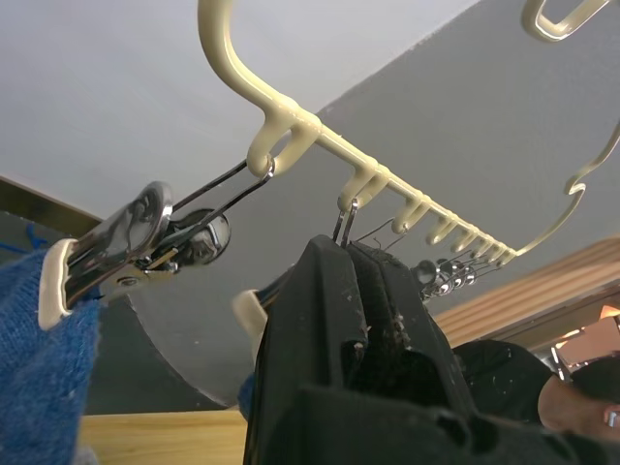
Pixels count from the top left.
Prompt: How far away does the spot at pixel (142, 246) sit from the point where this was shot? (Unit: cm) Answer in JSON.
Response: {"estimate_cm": 12.4}

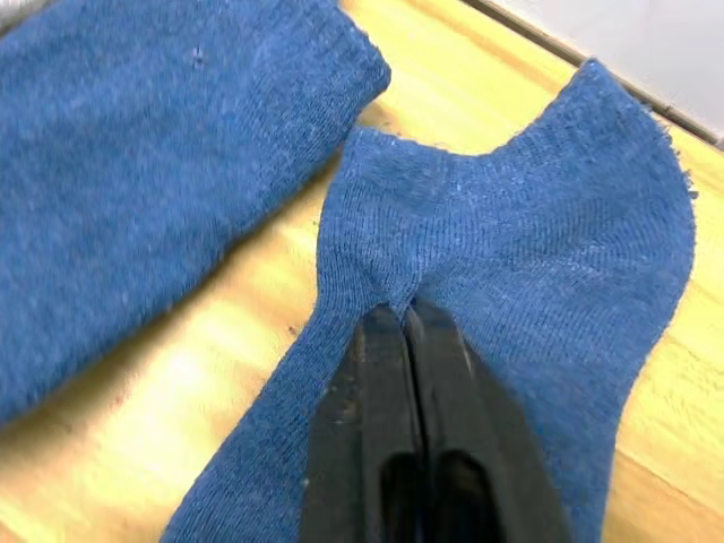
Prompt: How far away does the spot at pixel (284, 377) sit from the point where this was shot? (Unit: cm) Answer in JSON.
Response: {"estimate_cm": 9.7}

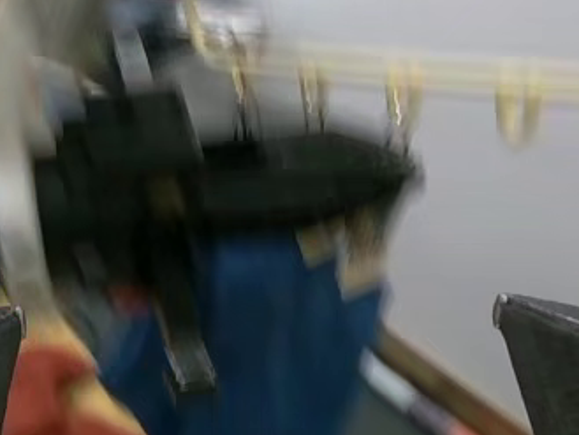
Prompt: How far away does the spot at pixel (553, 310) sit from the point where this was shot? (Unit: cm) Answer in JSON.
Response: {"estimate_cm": 10.0}

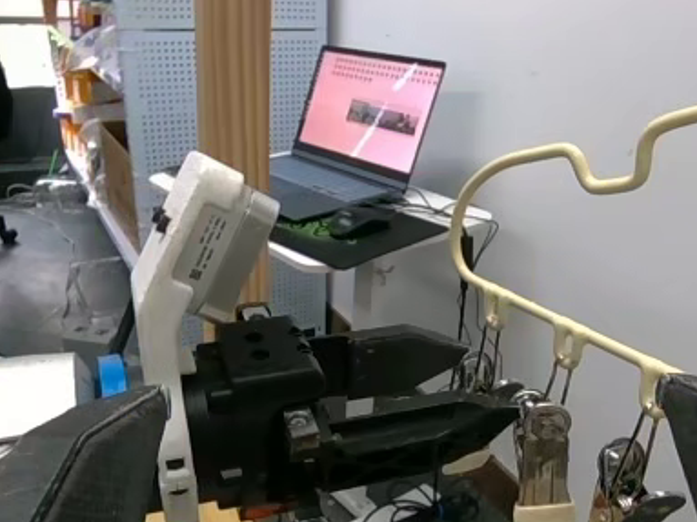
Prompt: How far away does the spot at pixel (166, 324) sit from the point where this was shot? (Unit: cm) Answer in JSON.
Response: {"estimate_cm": 20.2}

